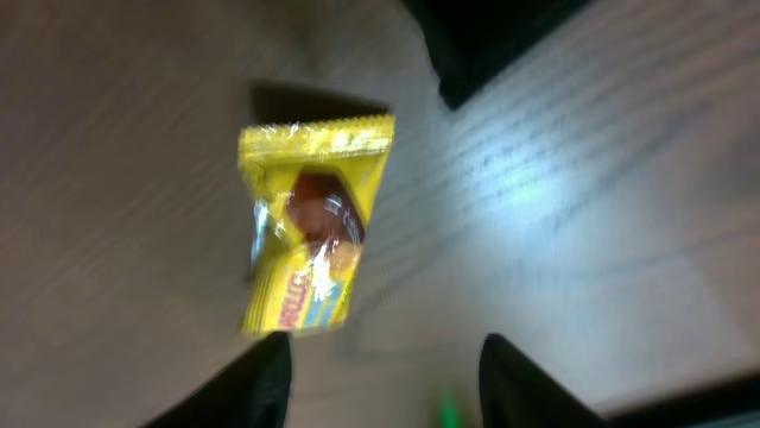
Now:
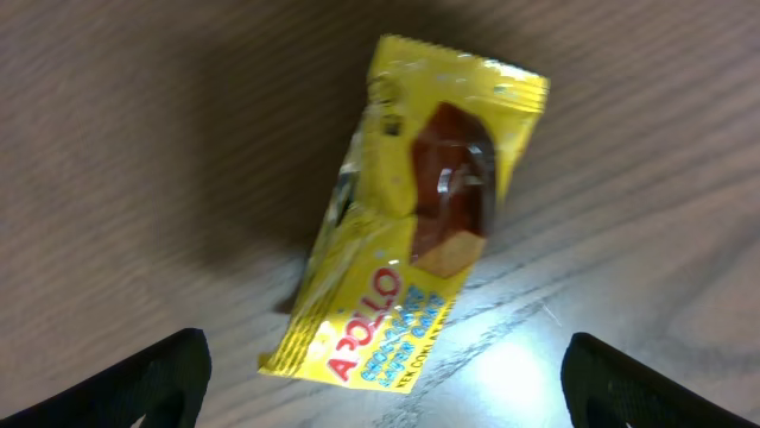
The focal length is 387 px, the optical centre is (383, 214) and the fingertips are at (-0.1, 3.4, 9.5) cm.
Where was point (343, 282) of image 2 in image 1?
[269, 286]
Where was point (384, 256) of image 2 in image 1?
[291, 269]
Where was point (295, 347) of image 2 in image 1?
[254, 317]
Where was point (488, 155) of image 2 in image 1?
[346, 199]
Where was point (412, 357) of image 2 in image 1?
[336, 307]
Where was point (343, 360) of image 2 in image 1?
[288, 319]
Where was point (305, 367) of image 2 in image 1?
[265, 325]
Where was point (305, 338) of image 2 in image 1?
[258, 312]
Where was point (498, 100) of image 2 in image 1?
[349, 153]
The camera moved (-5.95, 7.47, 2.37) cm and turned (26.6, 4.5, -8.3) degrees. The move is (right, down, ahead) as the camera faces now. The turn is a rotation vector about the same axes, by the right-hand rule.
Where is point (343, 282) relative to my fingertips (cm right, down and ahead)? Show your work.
Match in image 1: (269, 286)
Lens distortion: small
With the camera's turn undone = (269, 286) rotated by (-26.6, -4.5, 8.3) degrees = (178, 486)
Disparity in y = 486 - 282 = 204 px
Pixels from centre = 486 - 214 = 272 px
Depth = (focal length * move down - pixels from centre * move ahead) / disparity = (387 * 7.47 - 272 * 2.37) / 204 = (2890.89 - 644.64) / 204 = 2246.25 / 204 = 11.0 cm
Right of the camera = (x - centre x) * depth / focal length = (343 - 383) * 11.0 / 387 = -1.1 cm
Down from the camera = (y - centre y) * depth / focal length = (282 - 214) * 11.0 / 387 = 1.9 cm
Offset = (right, down, depth) - fingertips = (-1.1, 1.9, 11.0) - (-0.1, 3.4, 9.5) = (-1.0, -1.5, 1.5) cm
Between the fingers? no
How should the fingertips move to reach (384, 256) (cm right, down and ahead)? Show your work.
Match in image 1: (291, 269)
Lens distortion: small
With the camera's turn undone = (291, 269) rotated by (-26.6, -4.5, 8.3) degrees = (212, 464)
Disparity in y = 464 - 256 = 208 px
Pixels from centre = 464 - 214 = 250 px
Depth = (focal length * move down - pixels from centre * move ahead) / disparity = (387 * 7.47 - 250 * 2.37) / 208 = (2890.89 - 592.5) / 208 = 2298.39 / 208 = 11.0 cm
Right of the camera = (x - centre x) * depth / focal length = (384 - 383) * 11.0 / 387 = 0.0 cm
Down from the camera = (y - centre y) * depth / focal length = (256 - 214) * 11.0 / 387 = 1.2 cm
Offset = (right, down, depth) - fingertips = (0.0, 1.2, 11.0) - (-0.1, 3.4, 9.5) = (0.1, -2.2, 1.5) cm
Between the fingers? no
